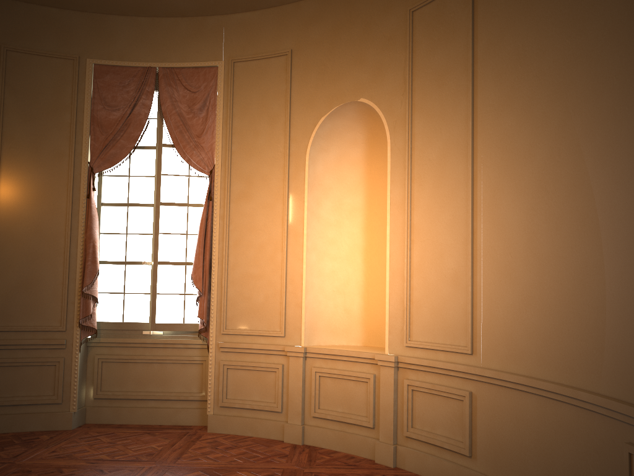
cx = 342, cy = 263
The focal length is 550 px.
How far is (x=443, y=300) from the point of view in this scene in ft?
13.6

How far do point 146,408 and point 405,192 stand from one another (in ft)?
11.5

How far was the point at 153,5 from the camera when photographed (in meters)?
5.55

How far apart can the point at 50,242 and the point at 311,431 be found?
3.20m

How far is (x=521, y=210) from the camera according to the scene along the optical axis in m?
3.50

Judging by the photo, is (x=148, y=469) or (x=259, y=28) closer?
(x=148, y=469)

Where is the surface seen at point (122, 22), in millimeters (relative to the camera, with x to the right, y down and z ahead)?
(-2309, -2523, 5760)

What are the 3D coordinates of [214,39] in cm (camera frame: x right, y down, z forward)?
(-133, -233, 571)

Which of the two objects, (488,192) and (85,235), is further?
(85,235)

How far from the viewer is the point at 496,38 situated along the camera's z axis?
12.5 ft

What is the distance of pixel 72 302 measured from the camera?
5.52 m

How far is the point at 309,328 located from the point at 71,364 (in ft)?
8.02

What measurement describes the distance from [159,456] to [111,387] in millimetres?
1496

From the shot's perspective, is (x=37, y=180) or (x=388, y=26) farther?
(x=37, y=180)

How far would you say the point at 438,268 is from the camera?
13.8 feet

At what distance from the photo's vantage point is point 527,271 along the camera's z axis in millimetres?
3426

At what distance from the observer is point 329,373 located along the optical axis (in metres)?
4.96

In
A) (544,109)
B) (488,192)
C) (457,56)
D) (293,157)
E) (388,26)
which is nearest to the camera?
(544,109)

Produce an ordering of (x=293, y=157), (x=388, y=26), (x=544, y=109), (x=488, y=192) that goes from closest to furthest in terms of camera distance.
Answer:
(x=544, y=109)
(x=488, y=192)
(x=388, y=26)
(x=293, y=157)

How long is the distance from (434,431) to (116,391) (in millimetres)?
3453

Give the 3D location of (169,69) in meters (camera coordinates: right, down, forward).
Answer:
(-1.82, -2.04, 5.76)

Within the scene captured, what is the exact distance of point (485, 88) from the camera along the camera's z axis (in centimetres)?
389

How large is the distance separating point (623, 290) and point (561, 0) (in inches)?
69.5
